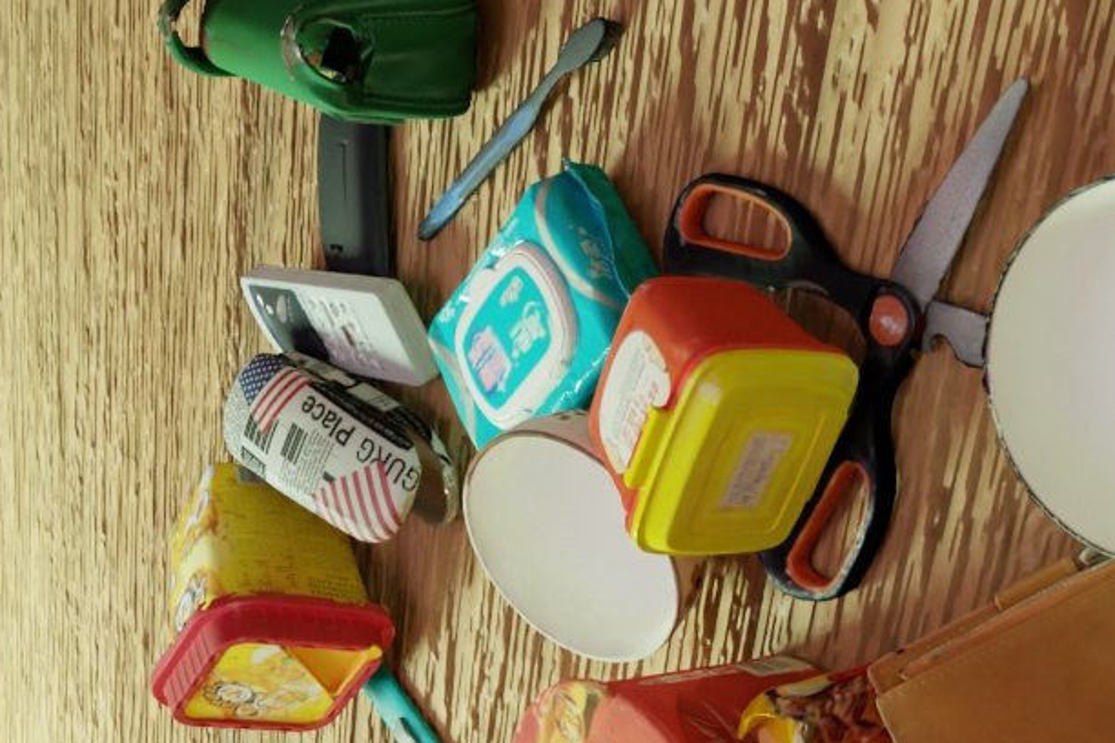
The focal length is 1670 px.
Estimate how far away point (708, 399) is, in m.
0.59
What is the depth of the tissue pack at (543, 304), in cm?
75.0
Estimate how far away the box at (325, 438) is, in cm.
88.5
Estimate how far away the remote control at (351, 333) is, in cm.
90.1
